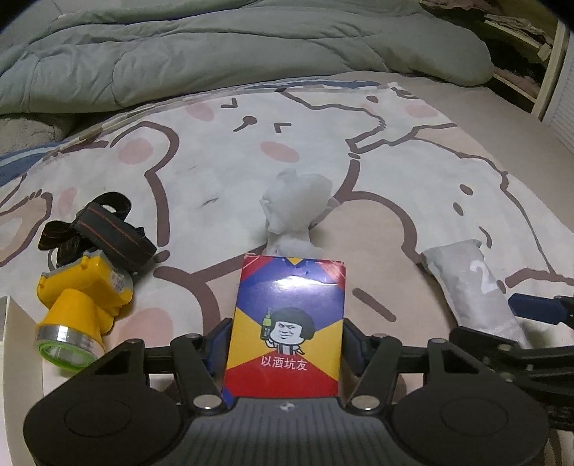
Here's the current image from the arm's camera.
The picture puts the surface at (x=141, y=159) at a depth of 271 millimeters.
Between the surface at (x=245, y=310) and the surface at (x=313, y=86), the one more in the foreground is the surface at (x=245, y=310).
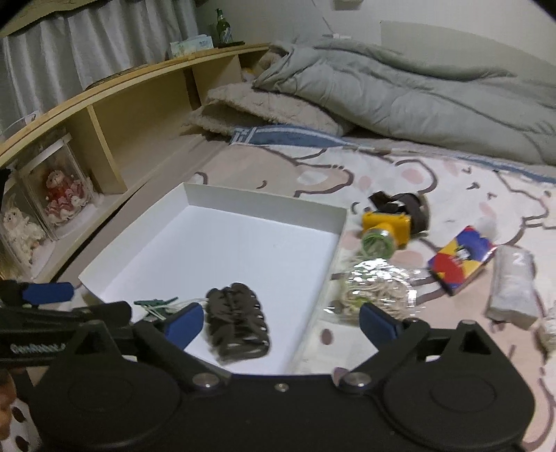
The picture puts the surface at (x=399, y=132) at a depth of 655 millimeters.
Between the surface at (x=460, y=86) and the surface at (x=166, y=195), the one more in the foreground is the surface at (x=166, y=195).
